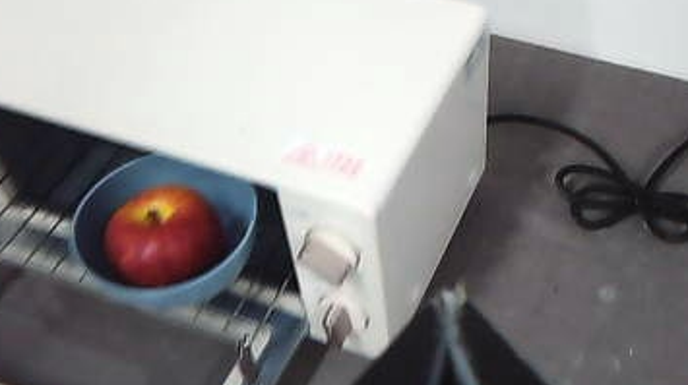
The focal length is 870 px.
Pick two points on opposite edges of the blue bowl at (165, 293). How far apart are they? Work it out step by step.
Actual size ≈ 12.4 cm
Opposite edges: (75, 209), (246, 259)
Size in the image = √((246 − 75)² + (259 − 209)²) = 178 px
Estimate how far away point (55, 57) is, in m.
0.576
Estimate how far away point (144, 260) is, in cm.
55.1
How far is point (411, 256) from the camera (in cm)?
59.8
